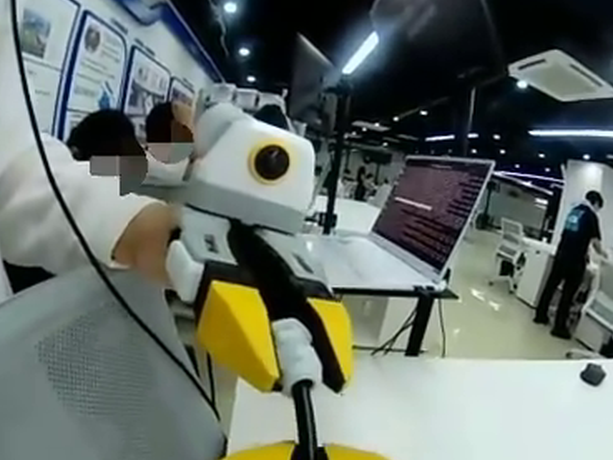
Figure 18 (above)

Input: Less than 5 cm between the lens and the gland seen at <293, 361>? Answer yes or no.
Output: No.
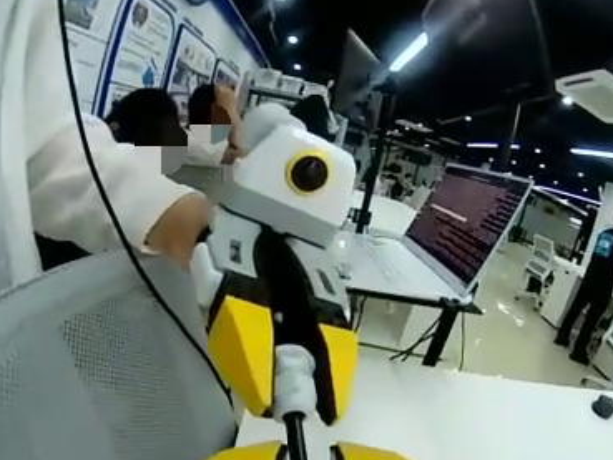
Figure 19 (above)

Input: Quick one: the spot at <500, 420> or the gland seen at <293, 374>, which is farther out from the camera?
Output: The spot at <500, 420>.
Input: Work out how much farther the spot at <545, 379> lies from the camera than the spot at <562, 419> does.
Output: 172.8 cm.
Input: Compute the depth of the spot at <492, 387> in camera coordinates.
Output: 57.5 cm.
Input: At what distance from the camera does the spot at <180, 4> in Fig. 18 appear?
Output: 298.1 cm.
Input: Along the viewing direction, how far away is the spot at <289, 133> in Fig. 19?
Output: 20.7 cm.
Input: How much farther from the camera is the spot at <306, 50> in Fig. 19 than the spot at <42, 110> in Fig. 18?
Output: 347.9 cm.
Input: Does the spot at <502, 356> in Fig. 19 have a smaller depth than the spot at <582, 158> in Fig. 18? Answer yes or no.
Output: Yes.
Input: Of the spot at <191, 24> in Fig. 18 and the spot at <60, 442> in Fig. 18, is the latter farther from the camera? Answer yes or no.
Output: No.
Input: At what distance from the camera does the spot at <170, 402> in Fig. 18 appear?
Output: 28.9 cm.
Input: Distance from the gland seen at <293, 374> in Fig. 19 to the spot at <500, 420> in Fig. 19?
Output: 55.3 cm.
